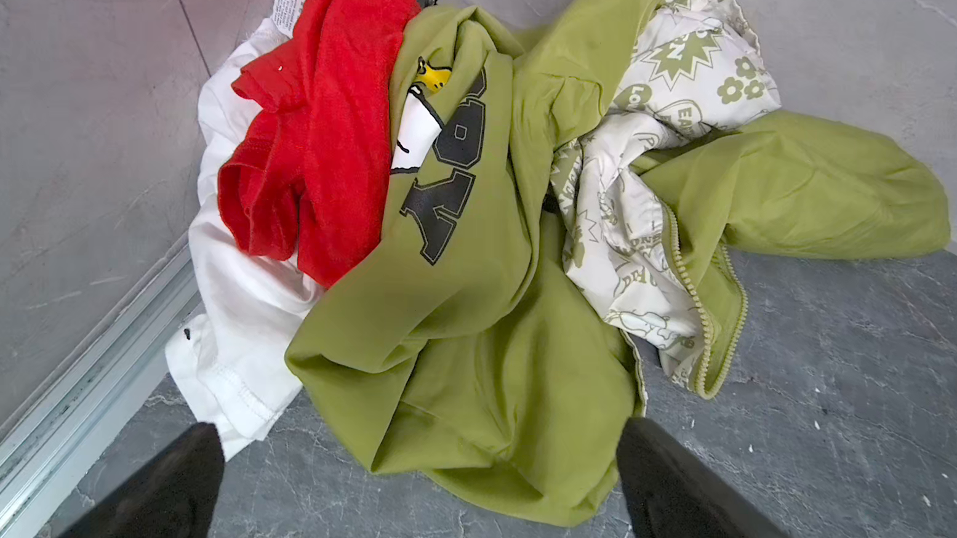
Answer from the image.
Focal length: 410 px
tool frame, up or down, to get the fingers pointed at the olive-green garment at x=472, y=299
down
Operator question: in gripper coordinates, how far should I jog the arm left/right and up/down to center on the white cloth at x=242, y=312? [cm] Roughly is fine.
left by 10 cm, down by 7 cm
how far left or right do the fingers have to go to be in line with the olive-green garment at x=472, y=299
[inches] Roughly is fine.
right by 1 in
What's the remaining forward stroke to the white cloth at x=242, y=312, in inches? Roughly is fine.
approx. 5 in
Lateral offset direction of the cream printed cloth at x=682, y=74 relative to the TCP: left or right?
right
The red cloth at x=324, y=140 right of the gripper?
no
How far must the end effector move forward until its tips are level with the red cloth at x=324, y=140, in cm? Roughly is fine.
approx. 16 cm
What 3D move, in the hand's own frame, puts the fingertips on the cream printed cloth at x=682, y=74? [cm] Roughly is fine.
right by 19 cm, up by 4 cm, forward by 25 cm
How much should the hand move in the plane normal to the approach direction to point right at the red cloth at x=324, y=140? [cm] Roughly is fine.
left by 5 cm, up by 2 cm
